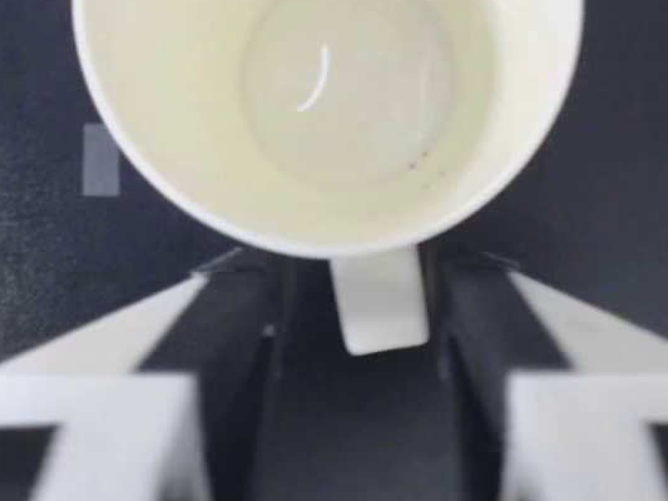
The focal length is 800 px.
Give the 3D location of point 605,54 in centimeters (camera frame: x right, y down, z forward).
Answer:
(7.0, -5.1, 20.5)

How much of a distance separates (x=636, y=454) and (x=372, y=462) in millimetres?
163

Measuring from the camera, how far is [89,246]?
21.5 cm

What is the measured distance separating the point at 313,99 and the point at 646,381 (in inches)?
5.80

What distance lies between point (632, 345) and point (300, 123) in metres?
0.14

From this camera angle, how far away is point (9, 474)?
5.9 cm

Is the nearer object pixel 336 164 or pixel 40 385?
pixel 40 385

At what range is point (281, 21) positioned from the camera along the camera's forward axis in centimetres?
20.0

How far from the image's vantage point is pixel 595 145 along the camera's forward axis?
20.7 centimetres

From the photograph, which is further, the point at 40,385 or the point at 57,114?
the point at 57,114

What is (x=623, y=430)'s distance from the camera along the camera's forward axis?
0.203 ft

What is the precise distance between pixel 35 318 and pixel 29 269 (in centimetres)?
1.3

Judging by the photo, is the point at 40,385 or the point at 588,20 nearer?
the point at 40,385

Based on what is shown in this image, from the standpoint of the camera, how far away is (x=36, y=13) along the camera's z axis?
0.21 m

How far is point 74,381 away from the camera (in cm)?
7.0

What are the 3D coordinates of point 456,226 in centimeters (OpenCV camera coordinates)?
(3.2, -0.6, 21.1)

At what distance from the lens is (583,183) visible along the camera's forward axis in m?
0.21

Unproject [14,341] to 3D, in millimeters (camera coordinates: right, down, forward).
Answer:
(-86, 25, 218)

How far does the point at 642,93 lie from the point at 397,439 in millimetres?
112

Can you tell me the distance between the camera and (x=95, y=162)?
213mm

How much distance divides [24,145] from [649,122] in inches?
6.47
